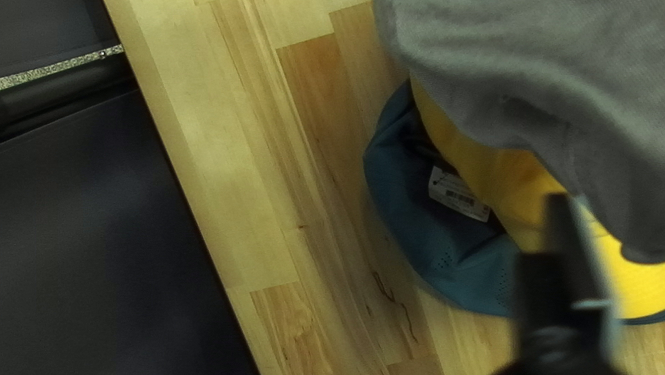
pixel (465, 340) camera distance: 605 millimetres
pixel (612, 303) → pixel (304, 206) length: 494 millimetres
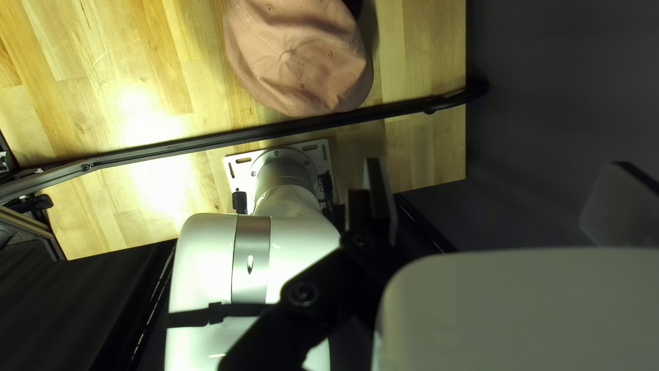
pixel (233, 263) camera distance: 364 millimetres
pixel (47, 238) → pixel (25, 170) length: 137 millimetres
